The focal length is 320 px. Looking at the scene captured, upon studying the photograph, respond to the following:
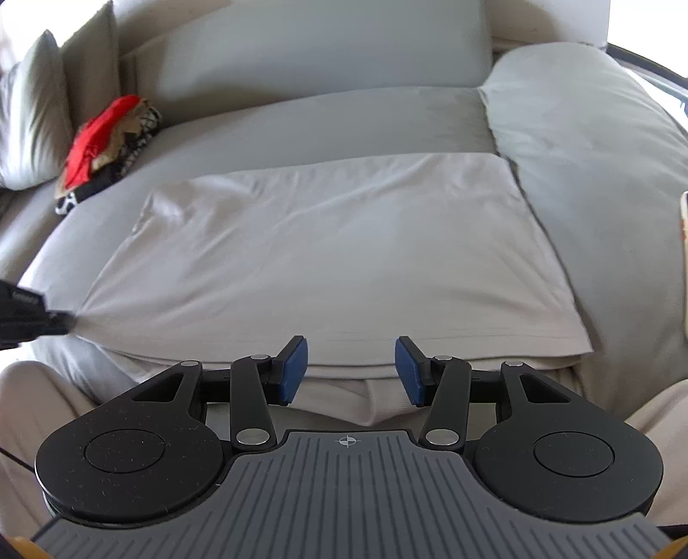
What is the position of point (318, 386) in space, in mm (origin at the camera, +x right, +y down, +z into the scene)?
(-19, 65, 183)

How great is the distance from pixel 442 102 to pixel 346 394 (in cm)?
47.2

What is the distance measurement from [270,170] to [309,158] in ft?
0.180

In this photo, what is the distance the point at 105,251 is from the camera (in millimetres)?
329

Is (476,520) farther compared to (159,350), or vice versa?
(159,350)

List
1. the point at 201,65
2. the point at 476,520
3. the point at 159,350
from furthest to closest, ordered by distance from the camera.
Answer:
the point at 201,65
the point at 159,350
the point at 476,520

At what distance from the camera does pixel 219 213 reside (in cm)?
31.4

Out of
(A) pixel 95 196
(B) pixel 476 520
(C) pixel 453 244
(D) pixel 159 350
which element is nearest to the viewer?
(B) pixel 476 520

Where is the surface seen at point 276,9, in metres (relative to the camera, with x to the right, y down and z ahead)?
(-0.152, -0.550, 0.475)

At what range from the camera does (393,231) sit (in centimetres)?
27.1

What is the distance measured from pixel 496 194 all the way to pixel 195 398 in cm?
31.1

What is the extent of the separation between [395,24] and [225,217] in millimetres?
484

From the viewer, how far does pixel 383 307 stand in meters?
0.221

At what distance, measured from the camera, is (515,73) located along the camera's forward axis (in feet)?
1.325

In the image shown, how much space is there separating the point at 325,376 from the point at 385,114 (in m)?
0.406

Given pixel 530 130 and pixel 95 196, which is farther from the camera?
pixel 95 196

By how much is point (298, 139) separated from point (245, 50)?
0.335m

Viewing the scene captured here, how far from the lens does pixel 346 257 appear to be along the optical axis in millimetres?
255

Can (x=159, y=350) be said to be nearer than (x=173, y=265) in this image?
Yes

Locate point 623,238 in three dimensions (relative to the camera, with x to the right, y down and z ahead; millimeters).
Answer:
(221, -32, 188)

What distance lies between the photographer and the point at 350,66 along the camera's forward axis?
1.702 feet

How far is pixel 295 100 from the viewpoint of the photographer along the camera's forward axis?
0.539m

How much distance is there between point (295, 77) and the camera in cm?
54.9
